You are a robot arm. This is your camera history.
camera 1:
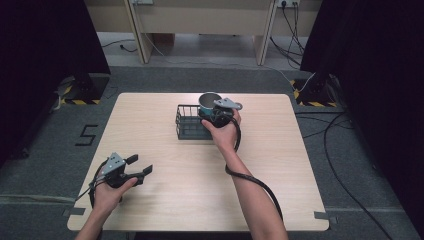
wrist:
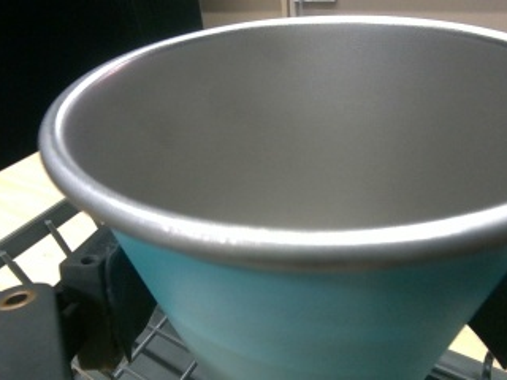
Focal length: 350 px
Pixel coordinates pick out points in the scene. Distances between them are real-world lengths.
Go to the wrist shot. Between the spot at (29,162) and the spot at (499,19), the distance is one hundred forty-seven centimetres.
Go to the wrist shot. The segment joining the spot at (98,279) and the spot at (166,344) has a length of thirteen centimetres.
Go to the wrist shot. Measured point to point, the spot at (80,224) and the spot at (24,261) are five centimetres apart.
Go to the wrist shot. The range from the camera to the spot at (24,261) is twenty-eight centimetres.
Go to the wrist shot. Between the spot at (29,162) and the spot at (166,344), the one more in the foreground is the spot at (166,344).
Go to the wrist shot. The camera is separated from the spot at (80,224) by thirty-one centimetres.
